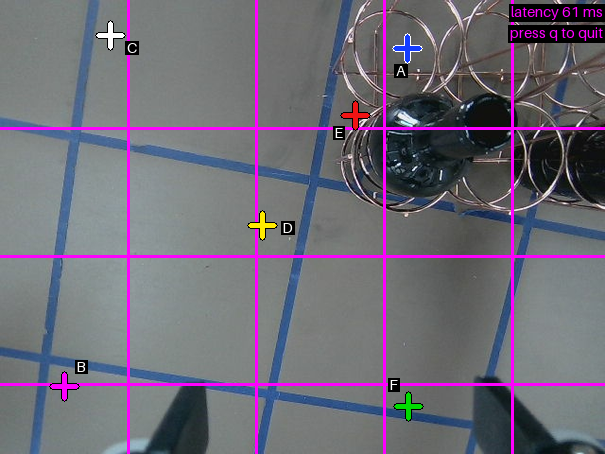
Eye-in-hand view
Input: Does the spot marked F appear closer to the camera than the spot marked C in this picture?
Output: no
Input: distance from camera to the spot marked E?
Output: 44.8 centimetres
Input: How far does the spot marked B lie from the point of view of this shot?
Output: 47.0 centimetres
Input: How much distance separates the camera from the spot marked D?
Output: 45.7 centimetres
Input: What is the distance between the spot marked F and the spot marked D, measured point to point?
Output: 26.2 centimetres
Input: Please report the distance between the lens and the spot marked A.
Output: 44.1 centimetres
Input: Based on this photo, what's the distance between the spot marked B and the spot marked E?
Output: 42.4 centimetres
